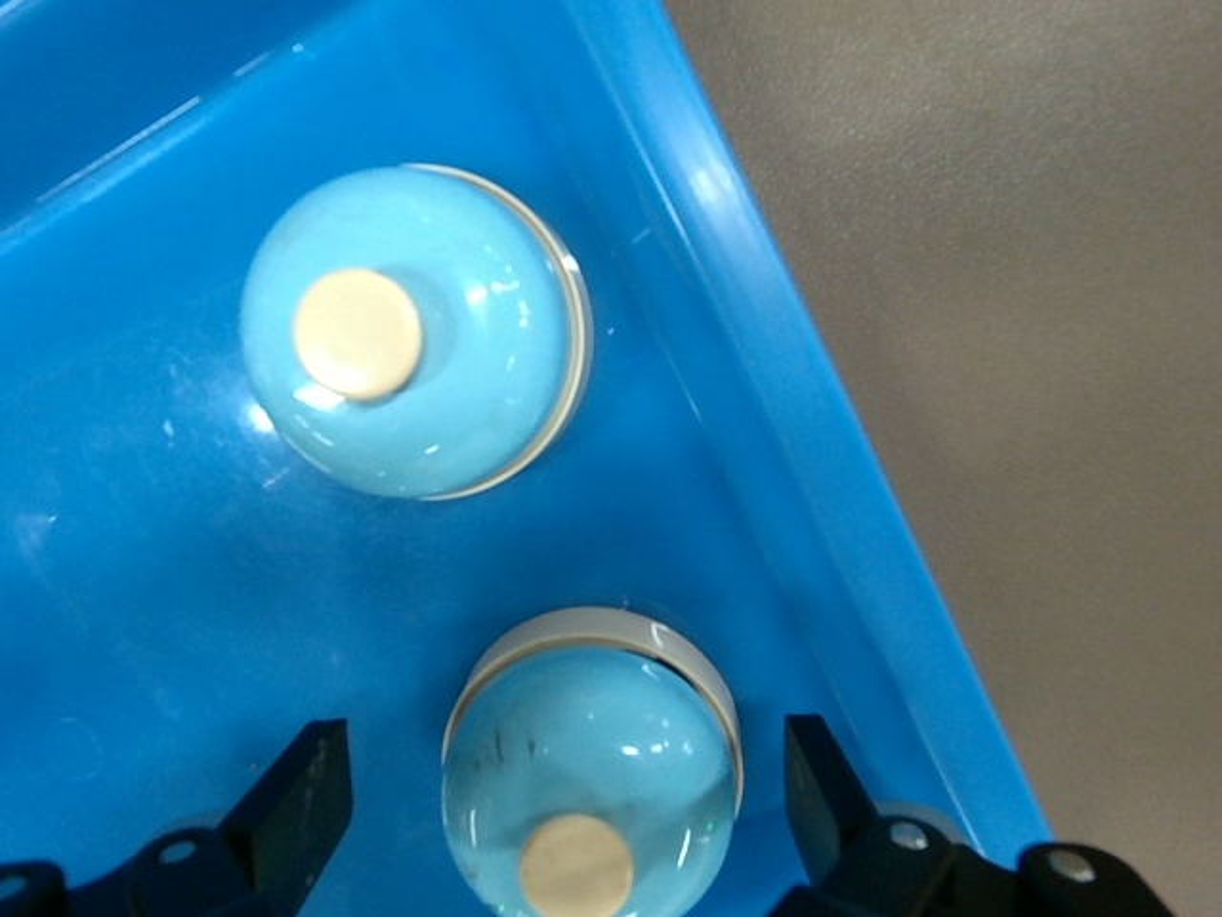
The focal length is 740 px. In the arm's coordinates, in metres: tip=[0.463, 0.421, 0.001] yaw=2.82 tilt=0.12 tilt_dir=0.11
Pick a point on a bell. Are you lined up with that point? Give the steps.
Bell: at (592, 755)
Where the gripper would land: (566, 730)
Gap right in the image ≈ 0.009 m
Gap up in the image ≈ 0.013 m, ignoring height (the point only appears below the landing spot because of the viewpoint)
Image right, in the arm's axes = (cos(yaw), sin(yaw)) = (cos(2.82), sin(2.82)) = (-0.949, 0.316)
Image up, in the arm's axes = (-sin(yaw), cos(yaw)) = (-0.316, -0.949)
Move = gap right * image right + gap up * image up = 0.009 * (-0.949, 0.316) + 0.013 * (-0.316, -0.949) = (-0.013, -0.009) m
Target = tip + move = (0.463, 0.421) + (-0.013, -0.009) = (0.450, 0.412) m
Length of the move = sqrt((-0.013)^2 + (-0.009)^2) = 0.016 m
Lined up (within 0.02 m)? 0.016 < 0.02, so yes
